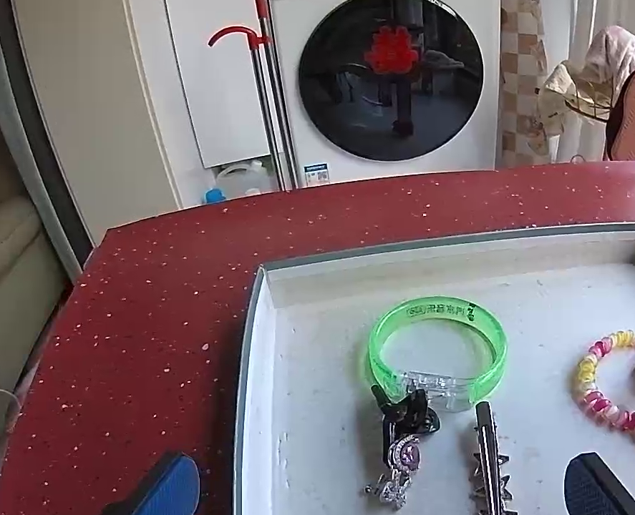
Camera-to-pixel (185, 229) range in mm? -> Somewhere near 416 mm.
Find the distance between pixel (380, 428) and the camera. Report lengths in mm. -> That's 203 mm.
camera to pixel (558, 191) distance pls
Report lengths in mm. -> Roughly 374 mm from the viewpoint.
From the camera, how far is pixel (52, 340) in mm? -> 316 mm from the camera.
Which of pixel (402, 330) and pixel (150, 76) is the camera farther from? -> Farther: pixel (150, 76)
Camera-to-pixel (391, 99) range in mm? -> Looks like 1143 mm.
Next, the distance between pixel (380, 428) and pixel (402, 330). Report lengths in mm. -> The distance is about 68 mm.
